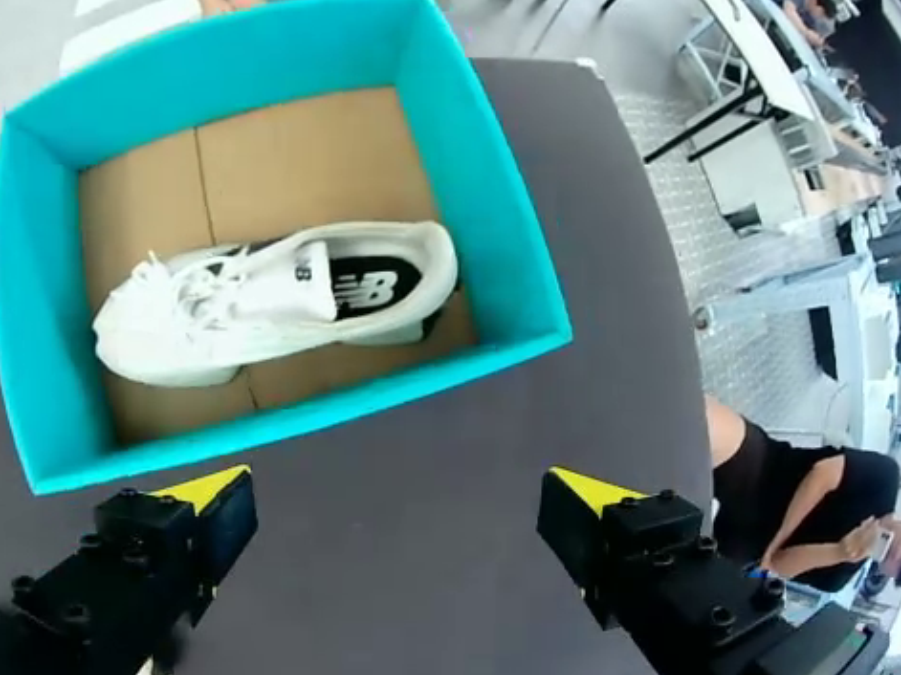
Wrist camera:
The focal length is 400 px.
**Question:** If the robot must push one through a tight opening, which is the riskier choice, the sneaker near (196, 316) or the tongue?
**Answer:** the sneaker

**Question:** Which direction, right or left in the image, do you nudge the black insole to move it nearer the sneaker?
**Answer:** left

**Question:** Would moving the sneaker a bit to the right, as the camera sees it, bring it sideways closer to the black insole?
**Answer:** yes

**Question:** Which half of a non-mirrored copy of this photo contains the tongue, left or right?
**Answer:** left

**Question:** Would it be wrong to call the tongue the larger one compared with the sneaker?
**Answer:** yes

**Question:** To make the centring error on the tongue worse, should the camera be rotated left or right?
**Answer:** right

